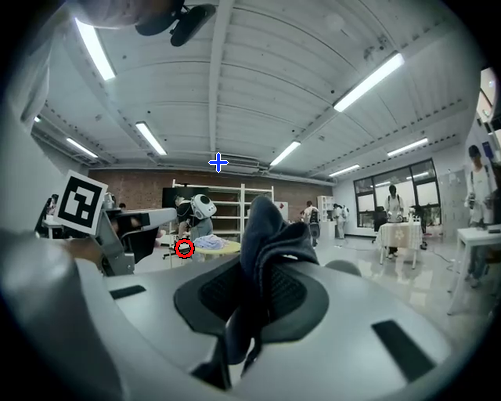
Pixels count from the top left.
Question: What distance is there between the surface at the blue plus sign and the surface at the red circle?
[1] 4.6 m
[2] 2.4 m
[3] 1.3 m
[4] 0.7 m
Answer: 2

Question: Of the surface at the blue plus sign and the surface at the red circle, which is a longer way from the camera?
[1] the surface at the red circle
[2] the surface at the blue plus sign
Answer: 2

